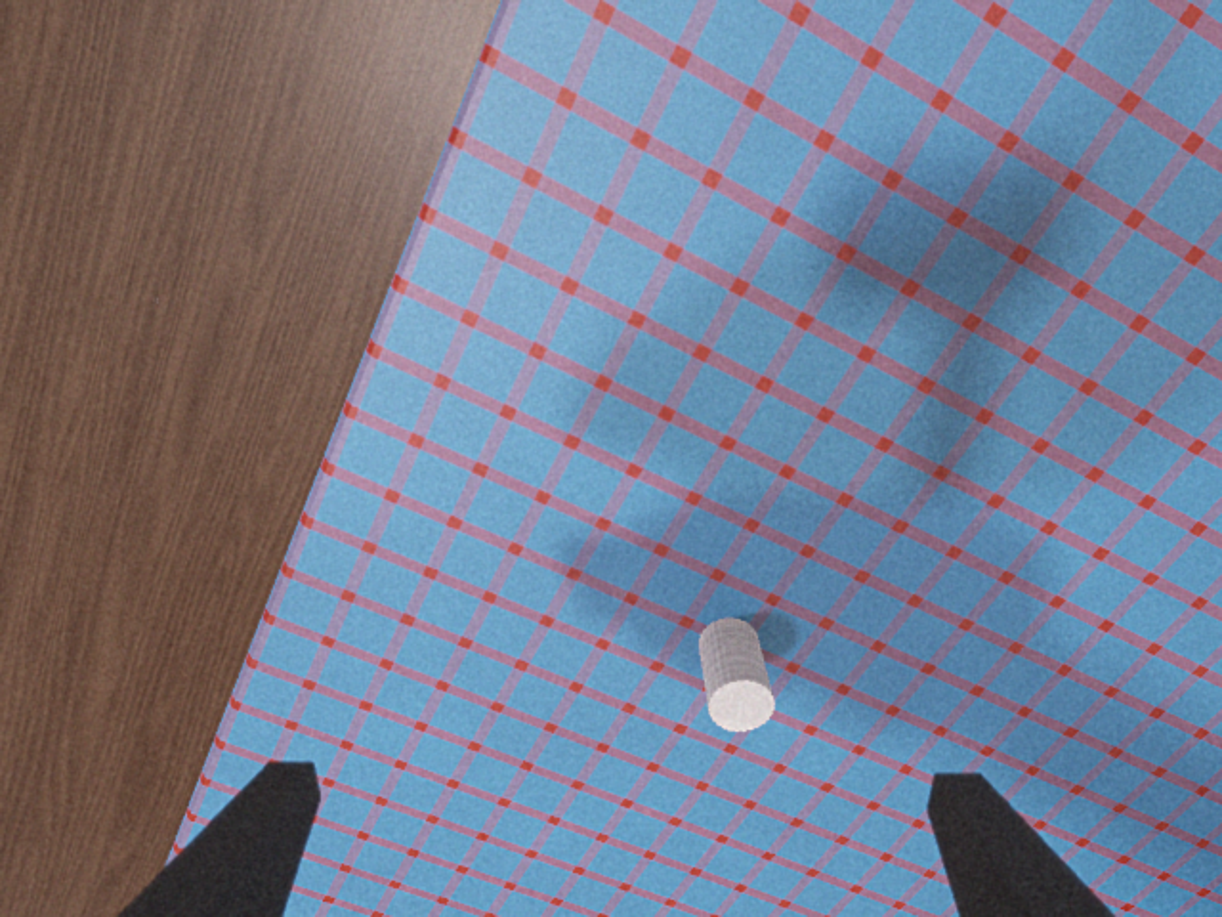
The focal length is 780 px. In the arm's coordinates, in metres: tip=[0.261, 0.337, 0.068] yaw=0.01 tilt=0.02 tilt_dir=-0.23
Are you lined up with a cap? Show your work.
Cap: pixel (736, 675)
Spot straight below the gripper: (619, 474)
Offset right in the image ≈ 0.030 m
Offset up in the image ≈ -0.045 m
Image right, in the arm's axes = (cos(yaw), sin(yaw)) = (cos(0.01), sin(0.01)) = (1.000, 0.010)
Image up, in the arm's axes = (-sin(yaw), cos(yaw)) = (-0.010, 1.000)
Move = offset right * image right + offset up * image up = 0.030 * (1.000, 0.010) + (-0.045) * (-0.010, 1.000) = (0.030, -0.045) m
Goal = tip + move = (0.261, 0.337) + (0.030, -0.045) = (0.291, 0.292) m
Distance to move = sqrt(0.030^2 + (-0.045)^2) = 0.054 m
Lined up (within 0.02 m)? 0.054 >= 0.02, so no
